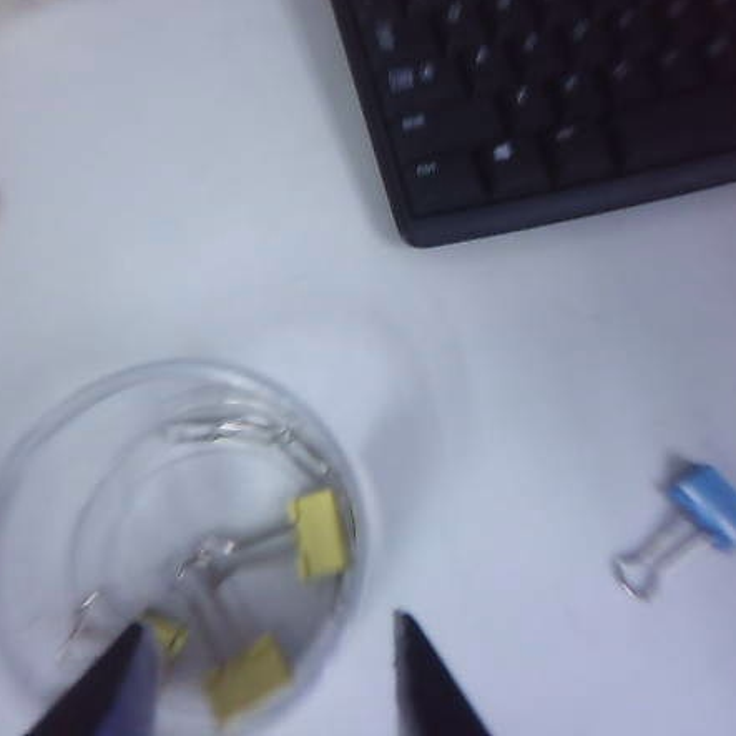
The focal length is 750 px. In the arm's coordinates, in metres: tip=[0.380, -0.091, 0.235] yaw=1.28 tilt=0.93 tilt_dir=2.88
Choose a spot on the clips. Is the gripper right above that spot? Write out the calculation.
Clips: at (323, 534)
Where the gripper would land: (332, 666)
Gap right in the picture ≈ -0.004 m
Gap up in the picture ≈ 0.037 m
Picture right, in the arm's axes = (cos(yaw), sin(yaw)) = (cos(1.28), sin(1.28)) = (0.287, 0.958)
Picture up, in the arm's axes = (-sin(yaw), cos(yaw)) = (-0.958, 0.287)
Move = gap right · picture right + gap up · picture up = -0.004 · (0.287, 0.958) + 0.037 · (-0.958, 0.287) = (-0.037, 0.007) m
Goal = tip + move = (0.380, -0.091) + (-0.037, 0.007) = (0.343, -0.084) m
Distance to move = √((-0.037)² + 0.007²) = 0.038 m
Lined up (within 0.02 m)? 0.038 ≥ 0.02, so no
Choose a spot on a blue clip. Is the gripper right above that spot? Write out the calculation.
Blue clip: at (691, 520)
Where the gripper would land: (332, 666)
Gap right in the picture ≈ 0.118 m
Gap up in the picture ≈ 0.047 m
Picture right, in the arm's axes = (cos(yaw), sin(yaw)) = (cos(1.28), sin(1.28)) = (0.287, 0.958)
Picture up, in the arm's axes = (-sin(yaw), cos(yaw)) = (-0.958, 0.287)
Move = gap right · picture right + gap up · picture up = 0.118 · (0.287, 0.958) + 0.047 · (-0.958, 0.287) = (-0.011, 0.127) m
Goal = tip + move = (0.380, -0.091) + (-0.011, 0.127) = (0.369, 0.036) m
Distance to move = √((-0.011)² + 0.127²) = 0.127 m
Lined up (within 0.02 m)? 0.127 ≥ 0.02, so no
